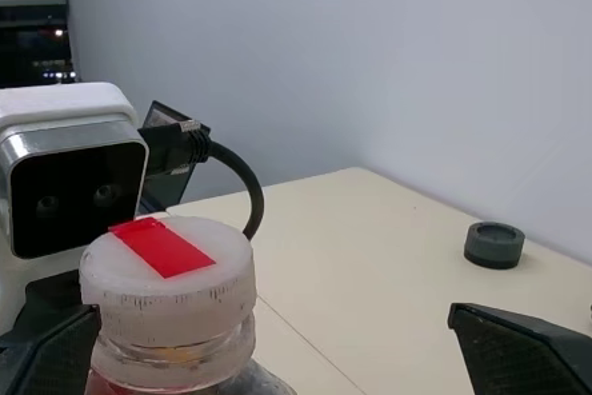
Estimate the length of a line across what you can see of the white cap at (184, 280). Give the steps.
Actual size: about 4.0 cm
Edges: (81, 292), (253, 272)
Apparent size = sqrt((253 - 81)^2 + (292 - 272)^2) = 173 px
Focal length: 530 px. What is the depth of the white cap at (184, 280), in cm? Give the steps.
Distance from the camera = focal length * actual size / apparent size = 530 * 4.0 / 173 = 12.3 cm
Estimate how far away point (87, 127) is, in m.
0.156
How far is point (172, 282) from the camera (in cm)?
11.4
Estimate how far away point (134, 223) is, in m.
0.141
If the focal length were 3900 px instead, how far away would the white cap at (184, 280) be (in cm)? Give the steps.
Distance from the camera = focal length * actual size / apparent size = 3900 * 4.0 / 173 = 90.2 cm
